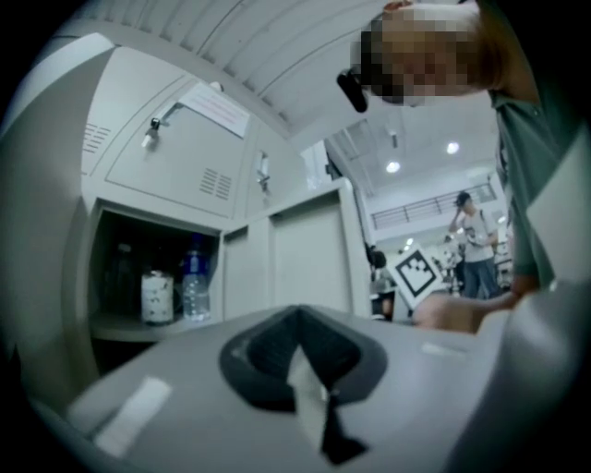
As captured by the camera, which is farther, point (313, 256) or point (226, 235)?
point (226, 235)

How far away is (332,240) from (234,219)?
0.24m

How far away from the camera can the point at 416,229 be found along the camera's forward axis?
166.78 inches

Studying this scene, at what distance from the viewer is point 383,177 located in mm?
5299

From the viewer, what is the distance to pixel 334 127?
1240 mm

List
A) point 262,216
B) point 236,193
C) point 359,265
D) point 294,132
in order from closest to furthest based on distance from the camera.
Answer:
1. point 359,265
2. point 262,216
3. point 236,193
4. point 294,132

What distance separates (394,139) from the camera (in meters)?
3.51

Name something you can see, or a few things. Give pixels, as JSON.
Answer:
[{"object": "paper notice", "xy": [214, 109]}, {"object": "water bottle", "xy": [194, 282]}]

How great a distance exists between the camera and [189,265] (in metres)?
0.31

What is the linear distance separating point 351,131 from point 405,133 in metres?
1.92

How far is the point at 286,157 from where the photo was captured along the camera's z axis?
571 mm

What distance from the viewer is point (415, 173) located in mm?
4336

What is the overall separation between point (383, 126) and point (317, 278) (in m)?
5.18

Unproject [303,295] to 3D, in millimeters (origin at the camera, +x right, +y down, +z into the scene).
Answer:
(7, 70, 161)

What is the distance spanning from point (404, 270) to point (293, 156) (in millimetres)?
668

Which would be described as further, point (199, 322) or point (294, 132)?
point (294, 132)

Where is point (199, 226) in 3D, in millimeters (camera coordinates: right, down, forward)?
(-192, -21, 243)

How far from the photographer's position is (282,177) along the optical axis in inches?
19.98
